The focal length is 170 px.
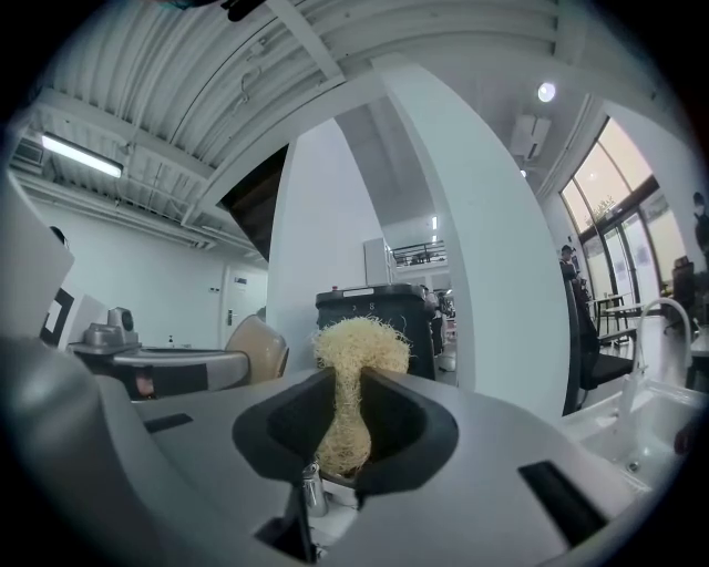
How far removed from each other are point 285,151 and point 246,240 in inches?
70.51

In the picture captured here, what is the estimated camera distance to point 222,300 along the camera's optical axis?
2.658 m

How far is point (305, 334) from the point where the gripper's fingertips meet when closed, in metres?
0.865

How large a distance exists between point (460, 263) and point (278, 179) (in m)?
1.835

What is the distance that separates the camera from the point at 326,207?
4.248 feet

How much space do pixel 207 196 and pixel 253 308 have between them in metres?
2.370

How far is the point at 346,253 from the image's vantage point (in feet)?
4.983

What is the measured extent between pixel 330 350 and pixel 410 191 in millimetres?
5037

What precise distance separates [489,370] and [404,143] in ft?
14.046

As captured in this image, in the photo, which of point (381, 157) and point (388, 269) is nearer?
point (388, 269)

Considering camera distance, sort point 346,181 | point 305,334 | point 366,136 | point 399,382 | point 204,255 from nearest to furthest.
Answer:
point 399,382 < point 305,334 < point 346,181 < point 204,255 < point 366,136

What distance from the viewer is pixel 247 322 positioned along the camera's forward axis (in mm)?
148

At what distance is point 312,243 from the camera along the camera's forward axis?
108.4 cm

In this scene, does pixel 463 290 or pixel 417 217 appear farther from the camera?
pixel 417 217

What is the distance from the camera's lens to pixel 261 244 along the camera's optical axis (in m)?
2.128

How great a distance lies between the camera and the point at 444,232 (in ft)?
1.405

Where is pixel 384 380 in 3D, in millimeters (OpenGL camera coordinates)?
(20, -53, -86)

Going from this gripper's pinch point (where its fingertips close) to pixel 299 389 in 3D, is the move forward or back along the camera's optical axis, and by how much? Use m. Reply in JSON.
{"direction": "back", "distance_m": 0.032}

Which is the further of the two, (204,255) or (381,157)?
(381,157)

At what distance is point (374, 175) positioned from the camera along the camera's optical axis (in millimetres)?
3711

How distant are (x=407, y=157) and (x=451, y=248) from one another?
13.650 feet

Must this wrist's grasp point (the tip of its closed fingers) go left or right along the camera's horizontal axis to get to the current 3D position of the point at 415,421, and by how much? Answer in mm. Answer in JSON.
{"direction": "right", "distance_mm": 36}

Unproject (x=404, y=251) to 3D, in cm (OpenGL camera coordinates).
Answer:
(175.6, 109.8, -514.9)

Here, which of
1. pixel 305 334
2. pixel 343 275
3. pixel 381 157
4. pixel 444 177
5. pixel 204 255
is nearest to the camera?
pixel 444 177

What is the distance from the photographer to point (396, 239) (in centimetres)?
527.7

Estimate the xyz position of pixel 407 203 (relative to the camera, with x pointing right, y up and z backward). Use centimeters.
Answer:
(166.2, 242.2, -444.1)

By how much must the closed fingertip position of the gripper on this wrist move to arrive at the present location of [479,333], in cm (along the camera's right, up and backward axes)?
(22.5, -2.8, -12.9)
